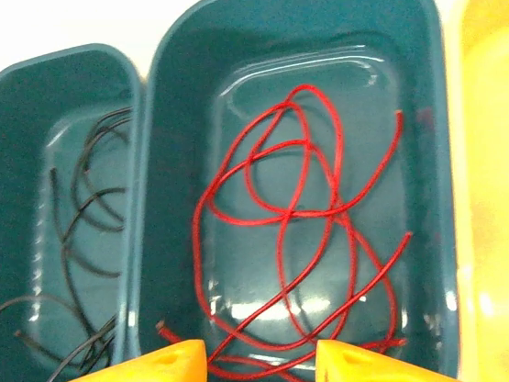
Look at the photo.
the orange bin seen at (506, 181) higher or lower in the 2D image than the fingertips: higher
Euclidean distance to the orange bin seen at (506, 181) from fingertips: 187 millimetres
